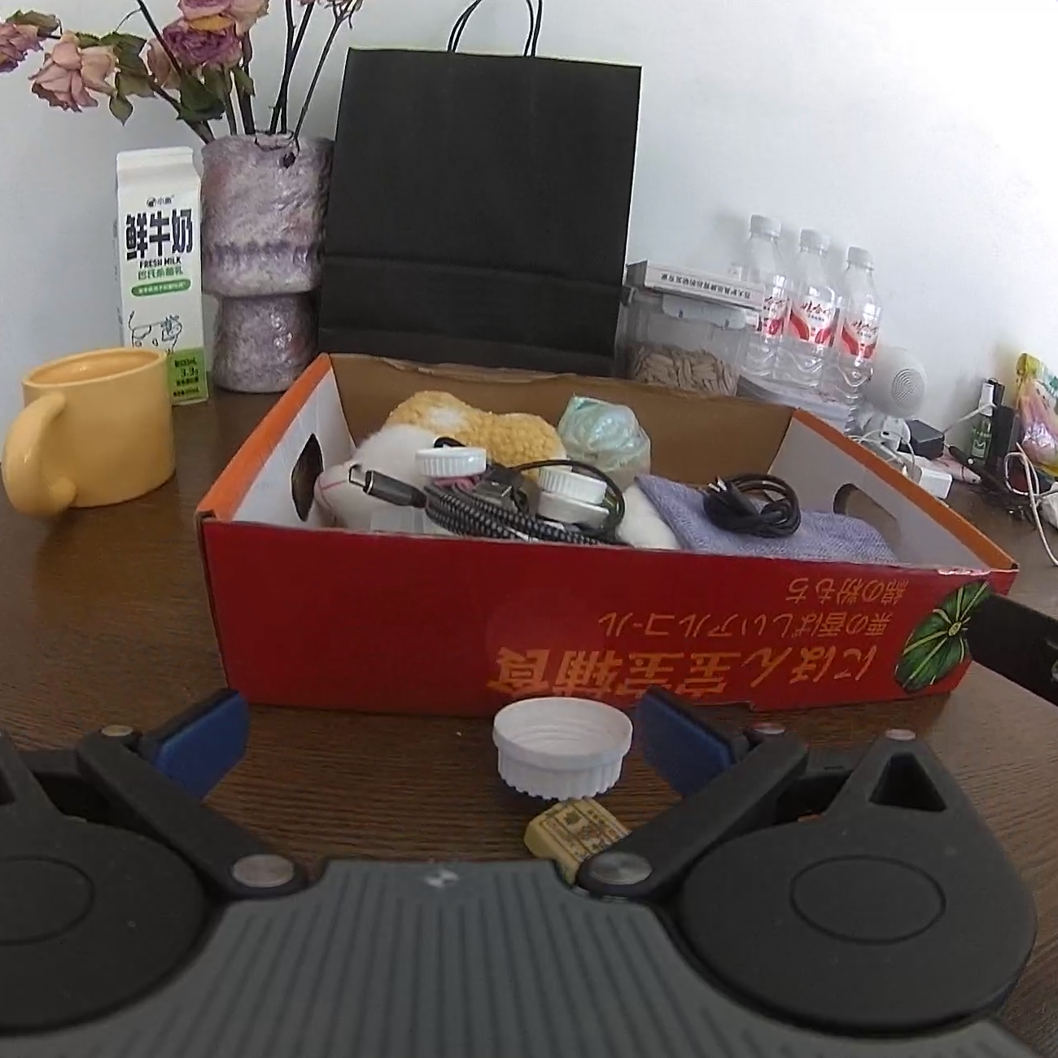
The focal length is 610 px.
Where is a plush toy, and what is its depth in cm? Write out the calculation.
Location: (517, 439)
Endpoints: (394, 408), (565, 452)
Apparent size = √((565 − 394)² + (452 − 408)²) = 177 px
Actual size ≈ 9.3 cm
Depth = focal length × actual size ÷ apparent size = 610 × 9.3 ÷ 177 = 32.1 cm
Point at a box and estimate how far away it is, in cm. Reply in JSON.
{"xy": [326, 618], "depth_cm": 17.5}
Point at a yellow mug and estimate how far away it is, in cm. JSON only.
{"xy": [91, 439], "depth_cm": 29.4}
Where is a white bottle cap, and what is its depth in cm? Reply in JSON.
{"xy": [557, 747], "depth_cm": 15.8}
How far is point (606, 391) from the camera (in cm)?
36.8
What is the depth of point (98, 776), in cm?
7.5
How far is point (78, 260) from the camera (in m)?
0.574
